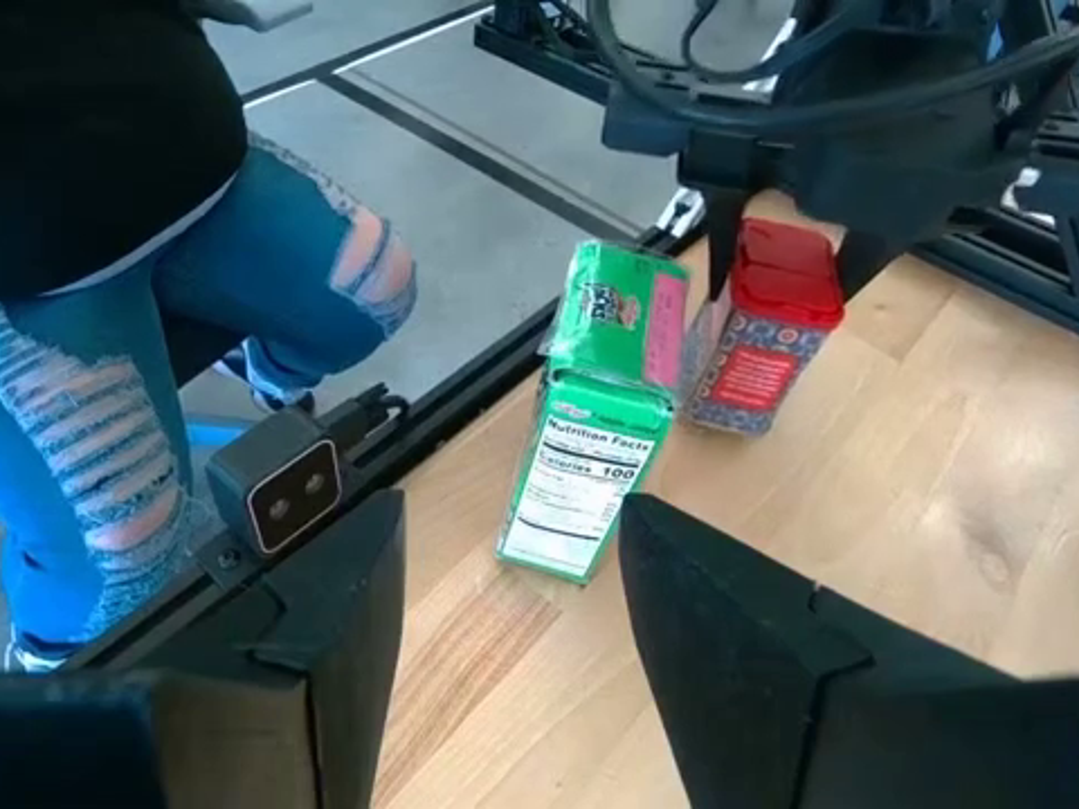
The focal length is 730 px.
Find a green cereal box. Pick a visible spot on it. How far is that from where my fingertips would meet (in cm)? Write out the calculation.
Where the fingertips would meet: at (522, 524), depth ≈ 10.9 cm
Green cereal box: at (614, 347), depth ≈ 23.5 cm
Ahead = object depth - fingertip depth = 23.5 - 10.9 = 12.6 cm
Right of the fingertips ≈ 4.2 cm
Down from the fingertips ≈ -3.6 cm
Straight-line distance = √(ahead² + right² + down²) = √(12.6² + 4.2² + (-3.6)²) = 13.8 cm
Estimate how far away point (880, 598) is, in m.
0.319
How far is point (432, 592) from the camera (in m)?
0.311
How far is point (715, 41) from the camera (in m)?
2.525
